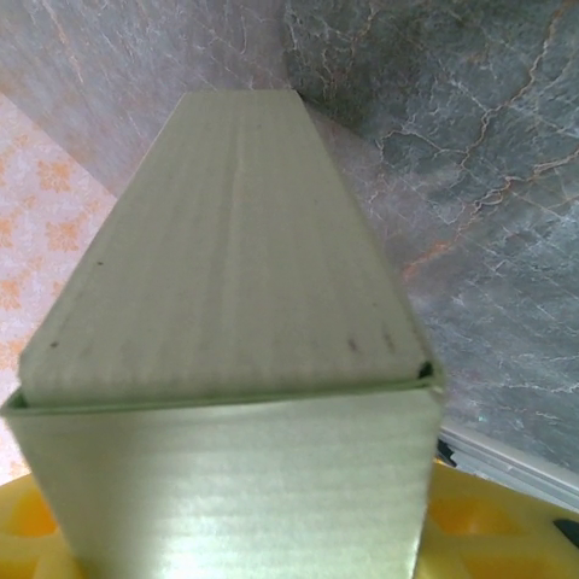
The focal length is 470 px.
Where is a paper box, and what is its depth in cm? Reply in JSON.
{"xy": [222, 413], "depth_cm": 4.6}
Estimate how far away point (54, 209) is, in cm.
73.3
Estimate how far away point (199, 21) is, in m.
0.173
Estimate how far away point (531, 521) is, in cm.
6.2
